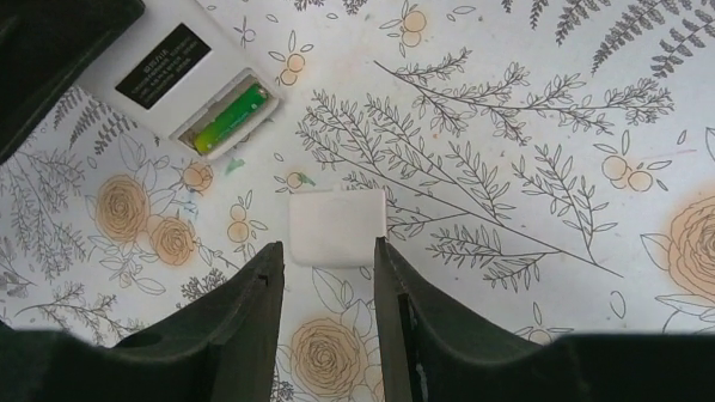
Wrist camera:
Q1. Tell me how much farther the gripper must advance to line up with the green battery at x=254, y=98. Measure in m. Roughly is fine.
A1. 0.09 m ahead.

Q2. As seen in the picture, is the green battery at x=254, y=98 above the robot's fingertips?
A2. Yes.

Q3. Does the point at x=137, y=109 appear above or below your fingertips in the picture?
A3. In the picture, the point at x=137, y=109 is above the fingertips.

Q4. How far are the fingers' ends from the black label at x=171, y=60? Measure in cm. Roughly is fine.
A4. 10 cm.

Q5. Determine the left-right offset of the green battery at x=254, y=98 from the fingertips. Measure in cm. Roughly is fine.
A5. Should be 4 cm left.

